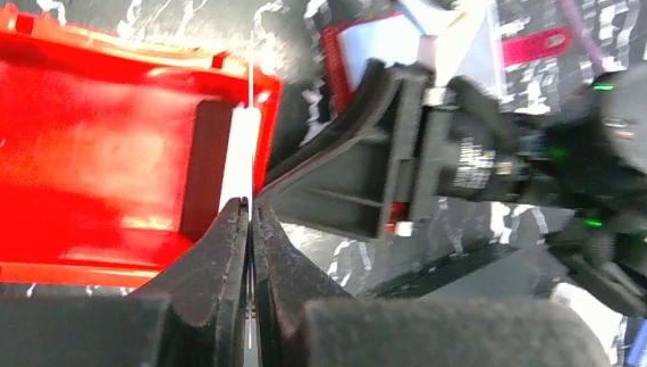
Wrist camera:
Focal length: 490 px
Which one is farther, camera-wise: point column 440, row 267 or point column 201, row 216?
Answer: Point column 440, row 267.
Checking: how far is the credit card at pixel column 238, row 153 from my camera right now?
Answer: 10.9 inches.
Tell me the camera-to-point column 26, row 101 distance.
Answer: 10.2 inches.
